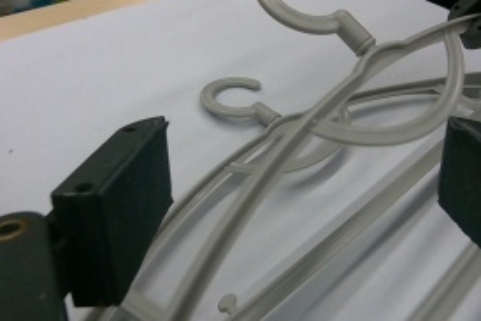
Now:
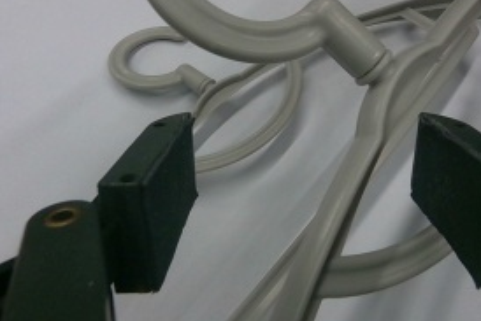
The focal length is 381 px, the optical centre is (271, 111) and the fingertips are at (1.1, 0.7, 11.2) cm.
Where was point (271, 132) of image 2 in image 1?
[322, 155]
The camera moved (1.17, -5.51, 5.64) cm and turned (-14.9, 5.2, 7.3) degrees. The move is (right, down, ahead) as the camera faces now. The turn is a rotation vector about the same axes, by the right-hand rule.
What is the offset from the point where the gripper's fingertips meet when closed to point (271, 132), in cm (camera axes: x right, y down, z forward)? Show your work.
In image 1: (322, 155)
Lens distortion: small
Corrected for the turn = (322, 155) rotated by (14.9, -5.2, -7.3) degrees = (286, 51)
Shift in y = 51 - 132 = -81 px
Pixels from centre = 51 - 111 = -60 px
Depth = (focal length * move down - pixels from centre * move ahead) / shift = (381 * (-5.51) - (-60) * 5.64) / (-81) = (-2099.31 - (-338.4)) / (-81) = -1760.91 / (-81) = 21.7 cm
Right of the camera = (x - centre x) * depth / focal length = (271 - 271) * 21.7 / 381 = 0.0 cm
Down from the camera = (y - centre y) * depth / focal length = (132 - 111) * 21.7 / 381 = 1.2 cm
From the fingertips = (right, down, depth) - fingertips = (0.0, 1.2, 21.7) - (1.1, 0.7, 11.2) = (-1.1, 0.5, 10.5) cm
Between the fingers? no
